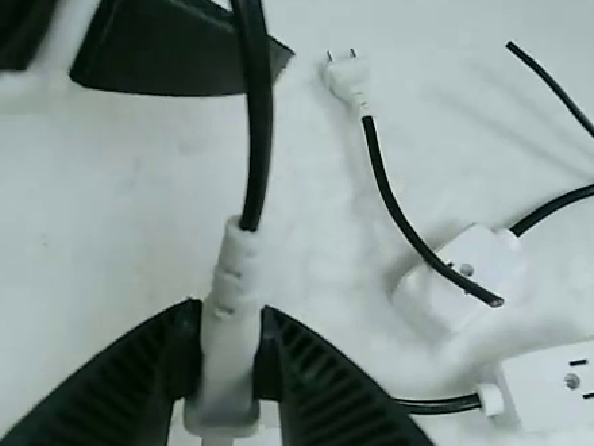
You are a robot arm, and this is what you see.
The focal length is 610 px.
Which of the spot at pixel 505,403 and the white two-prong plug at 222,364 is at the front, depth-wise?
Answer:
Should be the white two-prong plug at 222,364.
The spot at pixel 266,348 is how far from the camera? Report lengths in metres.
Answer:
0.123 m, roughly.
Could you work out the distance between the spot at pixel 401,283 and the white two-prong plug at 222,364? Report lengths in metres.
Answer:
Straight line: 0.149 m.
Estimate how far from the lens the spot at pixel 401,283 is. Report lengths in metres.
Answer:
It's about 0.259 m away.
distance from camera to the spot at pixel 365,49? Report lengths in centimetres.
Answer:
35.6 cm, roughly.
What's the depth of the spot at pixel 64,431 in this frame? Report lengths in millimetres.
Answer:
Maybe 91 mm.
